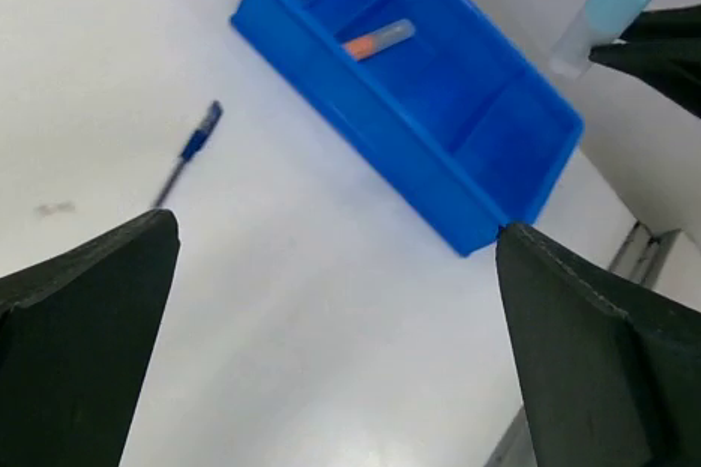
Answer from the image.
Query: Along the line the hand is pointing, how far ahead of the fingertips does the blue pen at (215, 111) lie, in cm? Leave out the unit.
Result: 28.5
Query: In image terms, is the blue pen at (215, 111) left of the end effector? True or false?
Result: True
